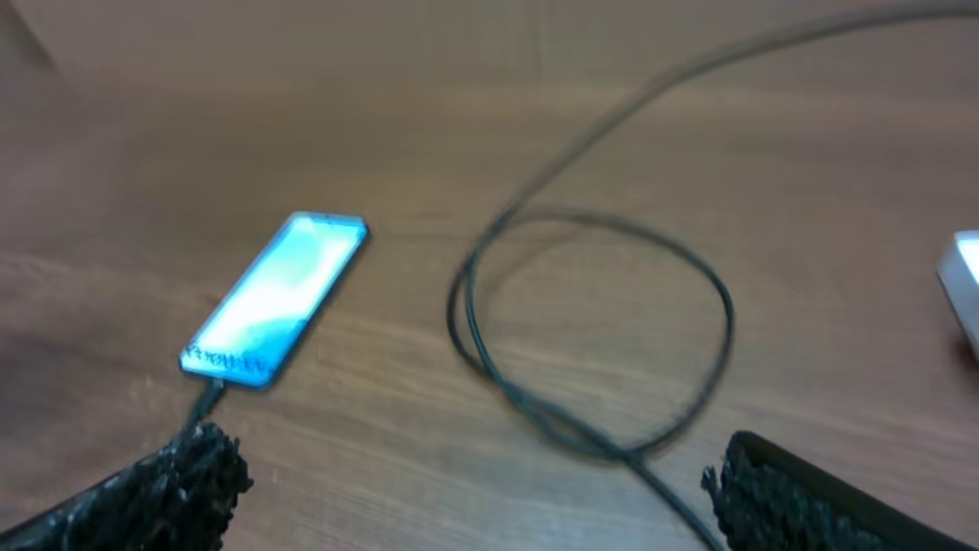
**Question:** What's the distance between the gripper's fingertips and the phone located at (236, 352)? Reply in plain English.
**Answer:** From the end effector fingertips to the phone it is 289 mm.

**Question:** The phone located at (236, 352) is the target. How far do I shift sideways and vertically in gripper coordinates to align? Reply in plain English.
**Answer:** The alignment correction needed for the phone located at (236, 352) in the end effector's frame is 168 mm left and 115 mm down.

